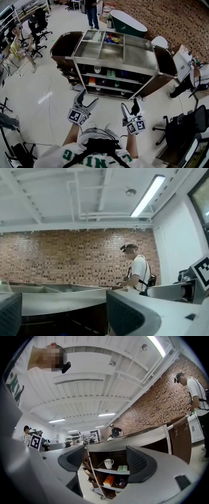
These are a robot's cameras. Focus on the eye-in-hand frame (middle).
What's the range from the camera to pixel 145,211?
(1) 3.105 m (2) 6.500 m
1
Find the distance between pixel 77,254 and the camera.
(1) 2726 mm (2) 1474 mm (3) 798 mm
1
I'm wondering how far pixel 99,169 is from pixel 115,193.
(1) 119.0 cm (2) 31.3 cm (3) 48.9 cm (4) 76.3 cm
4
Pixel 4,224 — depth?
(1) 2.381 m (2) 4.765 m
1
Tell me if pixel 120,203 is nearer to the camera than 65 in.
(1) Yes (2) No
2
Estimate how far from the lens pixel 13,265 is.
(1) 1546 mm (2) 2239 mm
2
